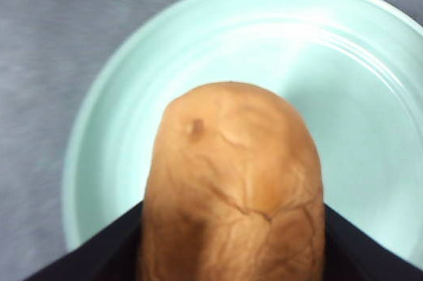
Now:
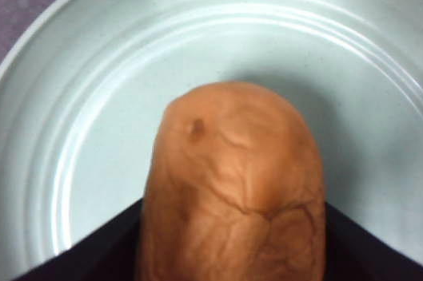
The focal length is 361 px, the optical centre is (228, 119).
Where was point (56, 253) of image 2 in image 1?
[136, 189]
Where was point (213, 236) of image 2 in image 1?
moved
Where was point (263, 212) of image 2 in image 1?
moved
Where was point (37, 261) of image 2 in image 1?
[122, 194]
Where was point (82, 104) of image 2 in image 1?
[163, 86]
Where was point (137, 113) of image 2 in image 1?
hidden
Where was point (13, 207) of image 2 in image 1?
[110, 154]
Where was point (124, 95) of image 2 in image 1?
[192, 81]
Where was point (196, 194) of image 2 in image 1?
moved
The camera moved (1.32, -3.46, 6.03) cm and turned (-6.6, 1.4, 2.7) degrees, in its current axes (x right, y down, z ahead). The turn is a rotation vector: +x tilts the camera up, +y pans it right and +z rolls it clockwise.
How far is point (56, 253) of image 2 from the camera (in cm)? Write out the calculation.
Same point in image 1: (136, 189)
Lens distortion: small
Without the rotation = (136, 189) rotated by (6.6, -1.4, -2.7) degrees = (131, 151)
Disparity in y = 151 - 253 = -102 px
Pixels from centre = 151 - 119 = 32 px
Depth = (focal length * move down - pixels from centre * move ahead) / disparity = (361 * (-3.46) - 32 * 6.03) / (-102) = (-1249.06 - 192.96) / (-102) = -1442.02 / (-102) = 14.1 cm
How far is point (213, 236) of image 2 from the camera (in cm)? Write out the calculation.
Same point in image 1: it moved, so can't triangulate
Estimated depth: about 7.9 cm
